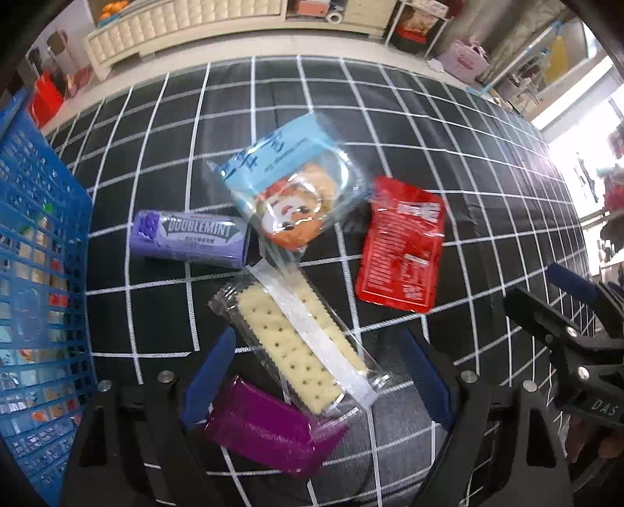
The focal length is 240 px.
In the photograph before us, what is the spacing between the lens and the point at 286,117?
6.57 inches

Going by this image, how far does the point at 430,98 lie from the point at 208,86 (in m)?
0.241

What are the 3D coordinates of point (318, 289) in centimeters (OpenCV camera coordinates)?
(0.2, 1.6, 14.0)

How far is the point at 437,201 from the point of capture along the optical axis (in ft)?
0.520

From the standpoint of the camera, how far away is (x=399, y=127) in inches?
7.19

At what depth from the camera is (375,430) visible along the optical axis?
0.408 ft

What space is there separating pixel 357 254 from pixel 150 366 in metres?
0.152

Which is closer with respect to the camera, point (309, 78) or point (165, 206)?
point (165, 206)

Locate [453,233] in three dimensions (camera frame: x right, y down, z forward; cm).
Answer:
(10.8, -2.2, 16.5)

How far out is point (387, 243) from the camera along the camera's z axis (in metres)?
0.147

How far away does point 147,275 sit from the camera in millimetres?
126

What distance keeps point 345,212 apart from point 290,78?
0.167 m

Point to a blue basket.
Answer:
[35, 273]

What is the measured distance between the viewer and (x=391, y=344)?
13.9cm

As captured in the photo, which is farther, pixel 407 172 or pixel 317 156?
pixel 407 172

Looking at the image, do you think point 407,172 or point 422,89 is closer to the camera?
point 407,172

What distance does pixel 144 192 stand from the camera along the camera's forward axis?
0.137m

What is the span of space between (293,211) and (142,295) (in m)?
0.110
